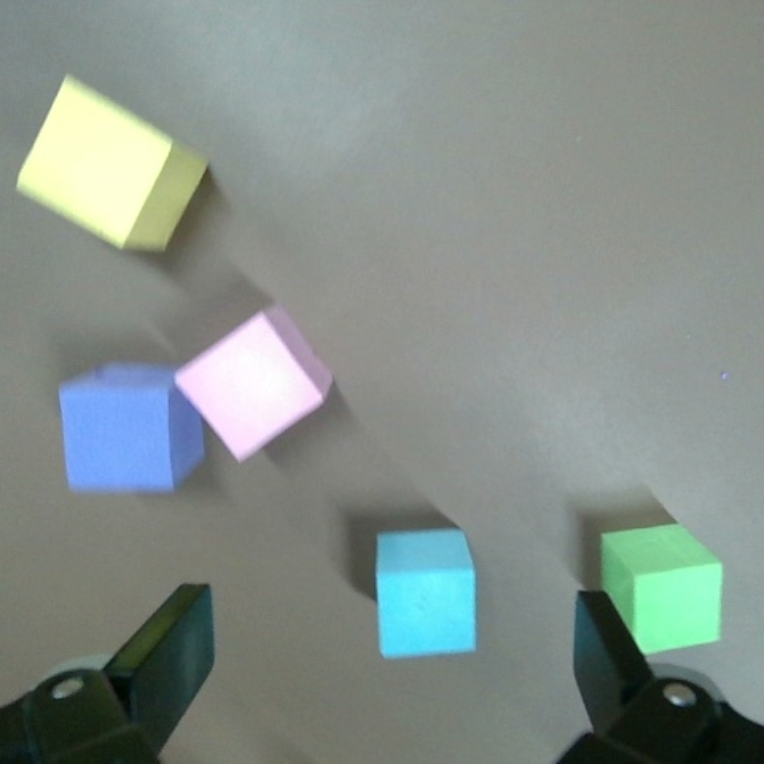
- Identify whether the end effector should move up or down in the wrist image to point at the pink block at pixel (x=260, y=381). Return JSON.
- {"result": "up"}
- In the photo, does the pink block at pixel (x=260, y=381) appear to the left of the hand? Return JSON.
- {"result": true}
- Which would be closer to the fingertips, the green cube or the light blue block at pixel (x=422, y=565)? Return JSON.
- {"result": "light blue block"}
